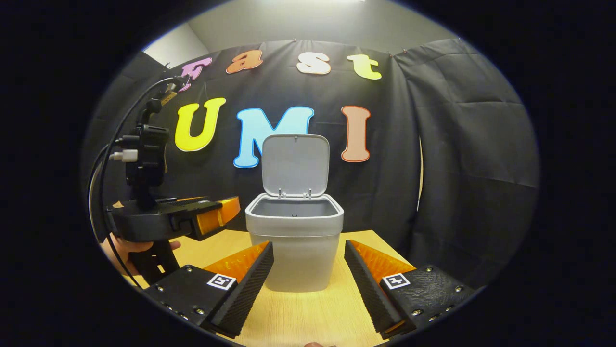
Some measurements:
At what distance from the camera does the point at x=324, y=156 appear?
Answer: around 42.5 centimeters
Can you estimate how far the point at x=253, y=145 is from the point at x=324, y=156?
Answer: around 33.8 centimeters
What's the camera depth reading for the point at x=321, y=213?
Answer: around 46.6 centimeters
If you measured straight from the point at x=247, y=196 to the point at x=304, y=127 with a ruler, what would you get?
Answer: around 42.2 centimeters
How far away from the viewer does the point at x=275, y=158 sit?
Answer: around 41.7 centimeters
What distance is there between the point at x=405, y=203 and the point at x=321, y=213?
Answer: around 52.2 centimeters
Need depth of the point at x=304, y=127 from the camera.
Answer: around 60.5 centimeters
